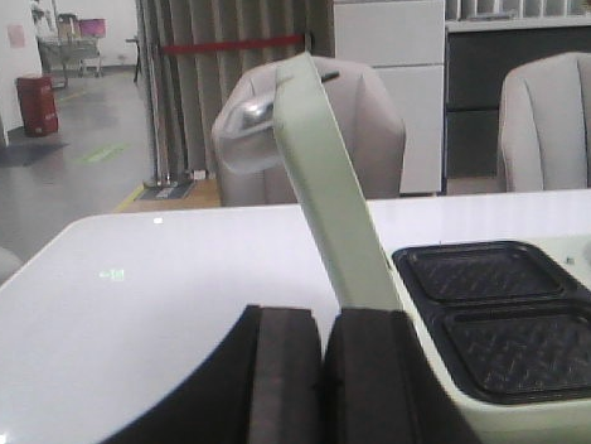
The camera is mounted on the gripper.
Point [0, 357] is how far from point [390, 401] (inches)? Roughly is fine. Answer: About 22 inches.
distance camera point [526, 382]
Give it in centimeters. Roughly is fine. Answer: 38 centimeters from the camera.
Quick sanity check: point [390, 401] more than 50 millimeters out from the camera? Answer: yes
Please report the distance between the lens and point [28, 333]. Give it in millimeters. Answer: Roughly 606 millimeters.
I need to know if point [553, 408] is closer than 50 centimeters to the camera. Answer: yes
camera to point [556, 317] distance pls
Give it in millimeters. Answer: 453 millimeters.
